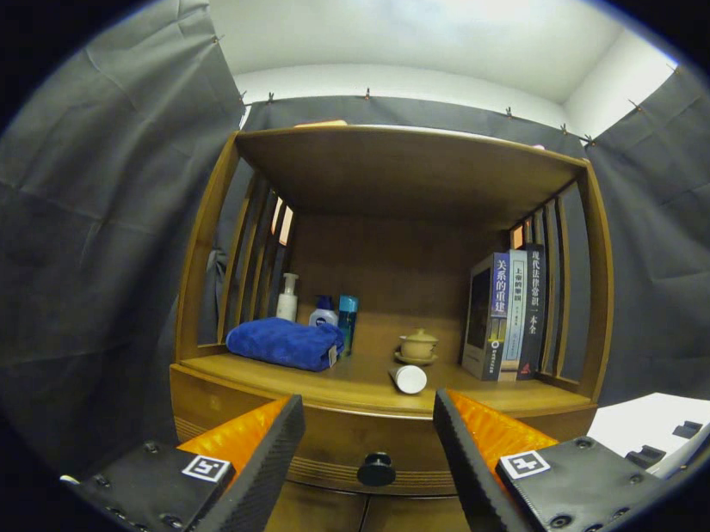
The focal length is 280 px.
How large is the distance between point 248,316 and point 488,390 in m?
0.43

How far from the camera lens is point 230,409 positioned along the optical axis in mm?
255

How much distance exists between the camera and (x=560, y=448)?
5.5 centimetres

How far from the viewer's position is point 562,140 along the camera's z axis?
1.12m

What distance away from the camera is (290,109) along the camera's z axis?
51.88 inches

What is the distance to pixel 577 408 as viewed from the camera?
21.6cm

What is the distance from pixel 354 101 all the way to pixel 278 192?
1.10m

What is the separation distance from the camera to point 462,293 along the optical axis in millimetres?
627

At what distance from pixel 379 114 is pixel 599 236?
4.244 ft

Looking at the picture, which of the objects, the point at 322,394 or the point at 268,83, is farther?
the point at 268,83

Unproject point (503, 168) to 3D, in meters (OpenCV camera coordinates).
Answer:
(0.238, -0.188, 0.392)

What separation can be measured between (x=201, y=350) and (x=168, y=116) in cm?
97.8

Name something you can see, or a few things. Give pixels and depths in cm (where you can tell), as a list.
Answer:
- countertop (345, 390): 30.4 cm
- saucer (416, 361)

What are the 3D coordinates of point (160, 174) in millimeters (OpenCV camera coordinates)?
(-670, -376, 749)

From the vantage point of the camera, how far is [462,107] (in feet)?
4.01

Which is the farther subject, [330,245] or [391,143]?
[330,245]

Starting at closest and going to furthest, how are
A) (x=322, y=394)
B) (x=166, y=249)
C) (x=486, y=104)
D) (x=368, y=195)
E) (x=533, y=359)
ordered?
(x=322, y=394), (x=533, y=359), (x=368, y=195), (x=166, y=249), (x=486, y=104)

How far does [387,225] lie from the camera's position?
69.2cm
